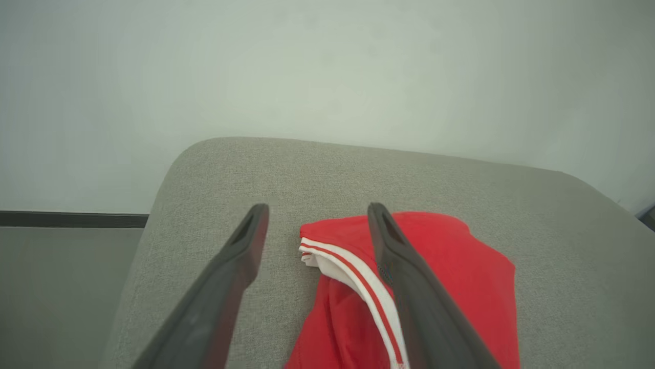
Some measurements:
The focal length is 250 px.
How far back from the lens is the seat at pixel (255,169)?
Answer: It's roughly 334 mm from the lens.
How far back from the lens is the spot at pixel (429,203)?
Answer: It's roughly 354 mm from the lens.
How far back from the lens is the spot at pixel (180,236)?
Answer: It's roughly 257 mm from the lens.
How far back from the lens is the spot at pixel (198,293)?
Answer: It's roughly 66 mm from the lens.
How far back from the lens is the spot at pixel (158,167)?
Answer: It's roughly 523 mm from the lens.
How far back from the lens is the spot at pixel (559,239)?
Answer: It's roughly 375 mm from the lens.
